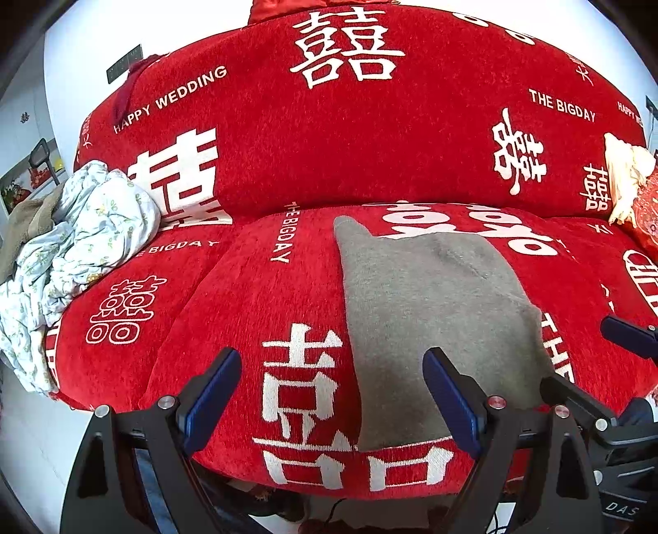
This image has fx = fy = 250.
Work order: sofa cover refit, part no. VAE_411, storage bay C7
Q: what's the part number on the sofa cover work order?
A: The part number is VAE_411.
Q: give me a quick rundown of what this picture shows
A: A fisheye view of a red sofa covered in white Chinese characters and English wedding text, with a grey cloth on the seat, a bunched-up printed fabric at the left and black gripper jaws in the foreground.
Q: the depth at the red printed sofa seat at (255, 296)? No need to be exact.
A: 343 millimeters
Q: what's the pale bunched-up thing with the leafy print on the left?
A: It's a crumpled piece of fabric, white with a blue and green print.
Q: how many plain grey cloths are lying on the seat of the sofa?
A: Just one
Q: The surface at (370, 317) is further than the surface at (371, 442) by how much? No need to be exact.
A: 61 millimeters
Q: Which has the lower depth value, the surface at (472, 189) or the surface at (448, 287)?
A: the surface at (448, 287)
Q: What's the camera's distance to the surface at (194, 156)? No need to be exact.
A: 534 millimeters
